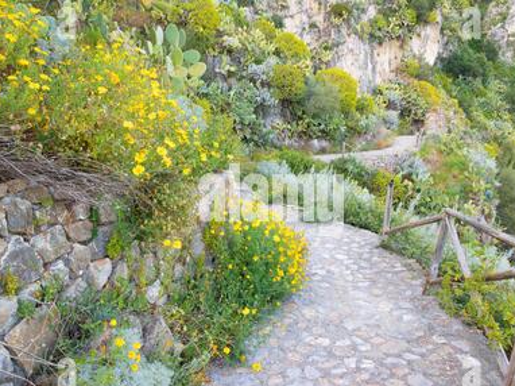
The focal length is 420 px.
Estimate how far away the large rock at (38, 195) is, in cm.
251.1
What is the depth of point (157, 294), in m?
3.182
